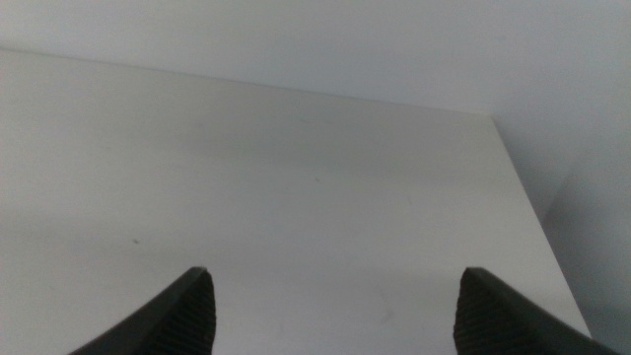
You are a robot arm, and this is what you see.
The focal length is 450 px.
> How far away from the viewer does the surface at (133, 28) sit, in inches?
25.2 inches
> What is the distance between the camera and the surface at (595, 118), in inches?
25.3 inches
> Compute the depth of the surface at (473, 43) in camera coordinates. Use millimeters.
604 millimeters
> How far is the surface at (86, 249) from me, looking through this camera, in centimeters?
35.7 centimeters
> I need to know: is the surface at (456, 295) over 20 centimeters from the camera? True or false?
true
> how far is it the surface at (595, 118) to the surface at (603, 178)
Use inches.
3.7 inches
